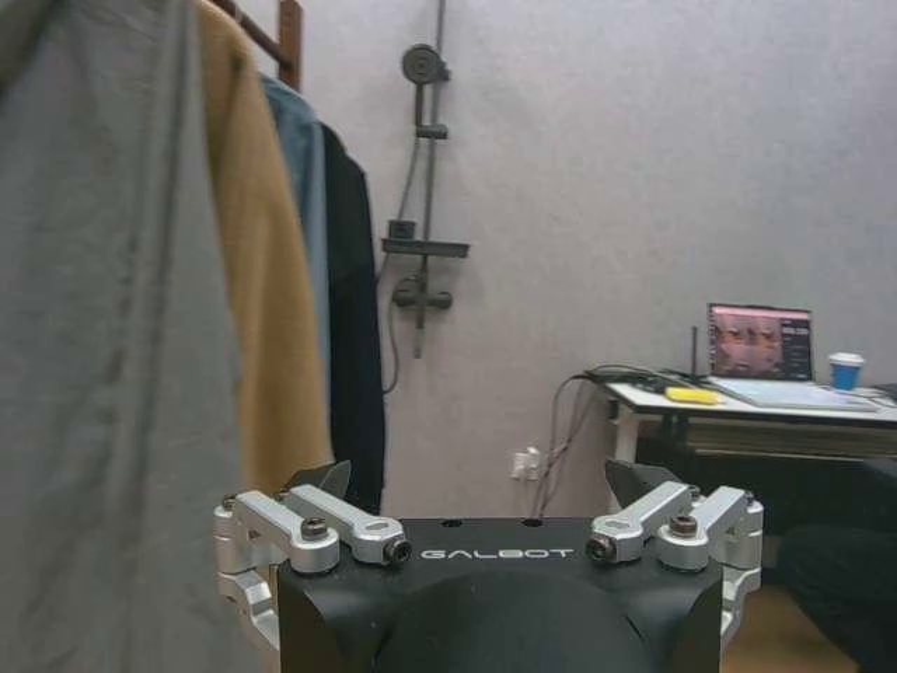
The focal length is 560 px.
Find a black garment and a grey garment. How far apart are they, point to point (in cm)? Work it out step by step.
Black garment: pixel (838, 571), depth ~ 115.9 cm
Grey garment: pixel (119, 459), depth ~ 30.0 cm
Gap in the image plane ~ 108.1 cm
Depth gap = 115.9 - 30.0 = 85.9 cm
Distance = sqrt(gap in the image plane**2 + depth gap**2) = sqrt(108.1**2 + 85.9**2) = 138.1 cm
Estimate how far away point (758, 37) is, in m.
1.76
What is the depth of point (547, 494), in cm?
190.6
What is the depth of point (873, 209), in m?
1.83
